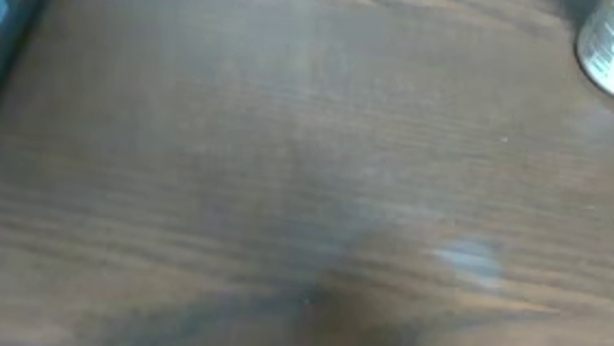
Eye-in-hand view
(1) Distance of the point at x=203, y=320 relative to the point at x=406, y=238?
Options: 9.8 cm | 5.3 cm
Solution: 9.8 cm
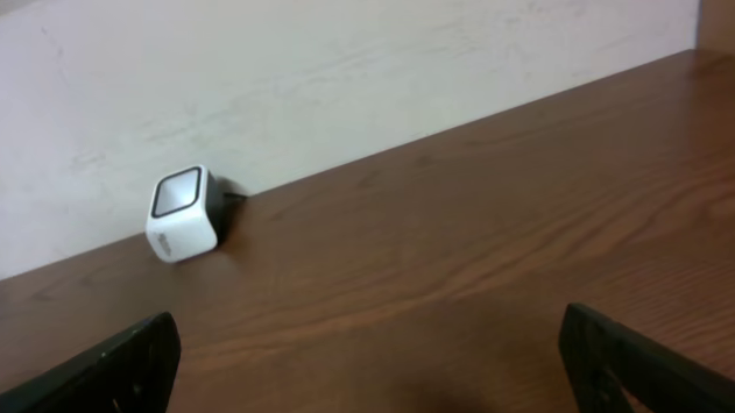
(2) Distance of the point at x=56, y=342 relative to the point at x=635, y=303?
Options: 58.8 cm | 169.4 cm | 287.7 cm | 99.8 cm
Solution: 58.8 cm
